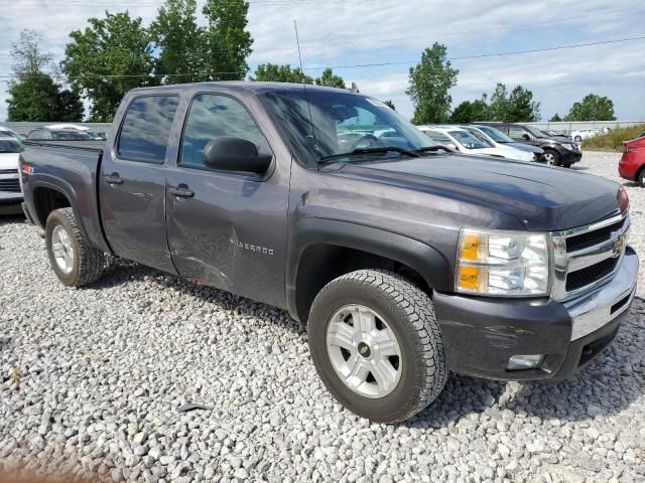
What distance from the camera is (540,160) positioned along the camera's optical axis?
16.4 meters

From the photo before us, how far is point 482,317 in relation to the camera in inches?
95.0

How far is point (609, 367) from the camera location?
11.4 ft

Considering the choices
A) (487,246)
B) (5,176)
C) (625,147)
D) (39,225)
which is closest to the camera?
(487,246)

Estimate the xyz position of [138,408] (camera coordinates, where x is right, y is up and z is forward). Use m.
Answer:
(-1.07, -0.97, 3.08)

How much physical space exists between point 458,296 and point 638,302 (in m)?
2.94

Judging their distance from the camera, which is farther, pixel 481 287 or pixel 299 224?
pixel 299 224

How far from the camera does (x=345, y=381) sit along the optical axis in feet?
9.70

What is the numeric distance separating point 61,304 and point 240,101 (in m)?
2.62

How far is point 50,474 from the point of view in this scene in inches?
101

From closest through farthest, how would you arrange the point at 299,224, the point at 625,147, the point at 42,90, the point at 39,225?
1. the point at 299,224
2. the point at 39,225
3. the point at 625,147
4. the point at 42,90

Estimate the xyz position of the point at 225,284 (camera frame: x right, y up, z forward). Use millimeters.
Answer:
(-652, -287, 3566)

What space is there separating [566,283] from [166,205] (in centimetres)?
263

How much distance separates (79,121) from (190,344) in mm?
60804

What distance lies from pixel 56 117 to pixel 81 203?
61.3 metres

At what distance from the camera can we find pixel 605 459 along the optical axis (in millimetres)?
2623

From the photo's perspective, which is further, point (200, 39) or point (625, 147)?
point (200, 39)

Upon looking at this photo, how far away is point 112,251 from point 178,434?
225cm

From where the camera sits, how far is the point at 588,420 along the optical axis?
9.68 feet

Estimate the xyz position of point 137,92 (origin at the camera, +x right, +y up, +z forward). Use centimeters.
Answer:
(-154, 124, 442)

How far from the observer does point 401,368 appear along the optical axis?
8.79 ft

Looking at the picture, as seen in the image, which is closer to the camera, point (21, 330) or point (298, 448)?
point (298, 448)

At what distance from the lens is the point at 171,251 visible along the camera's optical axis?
3.87 metres
